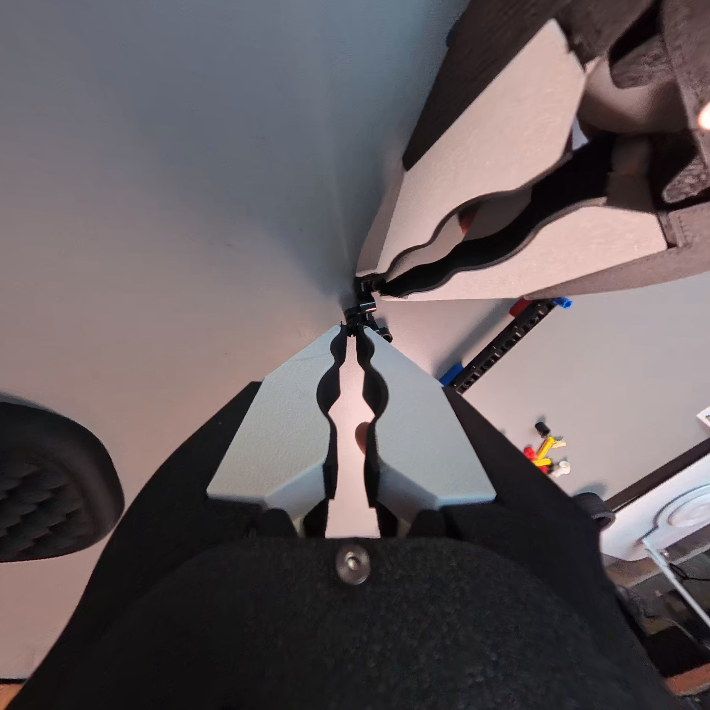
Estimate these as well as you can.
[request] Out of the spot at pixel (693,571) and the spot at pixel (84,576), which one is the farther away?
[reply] I think the spot at pixel (693,571).
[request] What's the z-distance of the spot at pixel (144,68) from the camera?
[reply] Roughly 10.4 centimetres.
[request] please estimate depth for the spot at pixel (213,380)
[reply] Somewhere near 17.2 centimetres.
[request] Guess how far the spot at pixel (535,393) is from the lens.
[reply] Its depth is about 21.7 centimetres.
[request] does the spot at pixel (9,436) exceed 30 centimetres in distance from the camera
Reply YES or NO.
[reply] NO.
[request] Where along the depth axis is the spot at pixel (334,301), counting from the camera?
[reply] 15.8 centimetres or so.
